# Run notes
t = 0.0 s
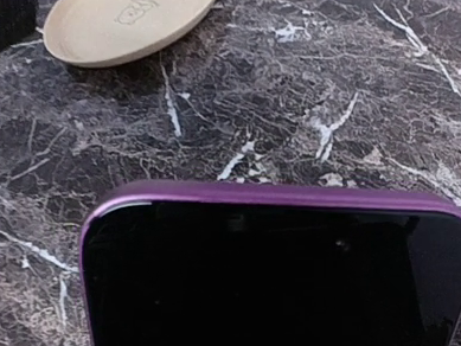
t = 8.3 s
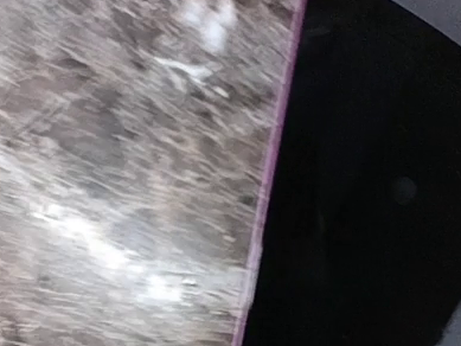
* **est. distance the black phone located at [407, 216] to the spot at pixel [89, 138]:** 96 mm
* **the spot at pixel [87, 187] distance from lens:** 119 mm
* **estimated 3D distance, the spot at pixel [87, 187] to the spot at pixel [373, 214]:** 84 mm
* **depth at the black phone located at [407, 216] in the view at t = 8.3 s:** 105 mm
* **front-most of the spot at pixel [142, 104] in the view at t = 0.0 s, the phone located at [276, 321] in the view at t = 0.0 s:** the phone located at [276, 321] in the view at t = 0.0 s
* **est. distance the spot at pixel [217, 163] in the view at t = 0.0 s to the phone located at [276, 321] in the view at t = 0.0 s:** 230 mm
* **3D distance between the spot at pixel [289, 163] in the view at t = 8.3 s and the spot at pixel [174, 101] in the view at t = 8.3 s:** 37 mm
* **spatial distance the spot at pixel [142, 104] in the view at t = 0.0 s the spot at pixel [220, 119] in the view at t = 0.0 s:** 75 mm
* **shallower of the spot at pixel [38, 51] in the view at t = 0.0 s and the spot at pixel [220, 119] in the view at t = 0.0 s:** the spot at pixel [220, 119] in the view at t = 0.0 s
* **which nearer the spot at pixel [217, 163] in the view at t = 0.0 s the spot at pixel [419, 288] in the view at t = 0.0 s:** the spot at pixel [419, 288] in the view at t = 0.0 s
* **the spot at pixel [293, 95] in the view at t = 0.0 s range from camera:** 317 mm
